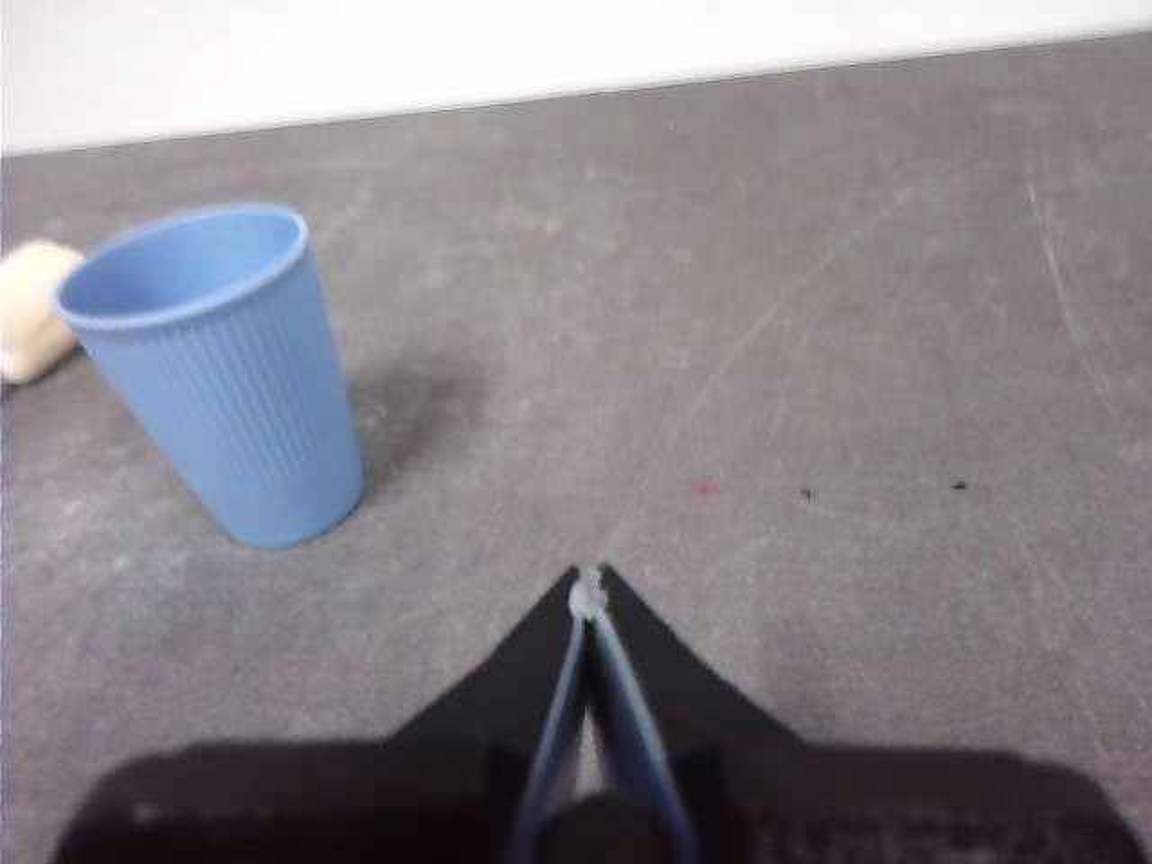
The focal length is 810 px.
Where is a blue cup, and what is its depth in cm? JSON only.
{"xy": [198, 314], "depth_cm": 24.1}
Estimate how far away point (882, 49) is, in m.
0.668
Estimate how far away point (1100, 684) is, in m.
0.222
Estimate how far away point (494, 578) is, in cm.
28.4
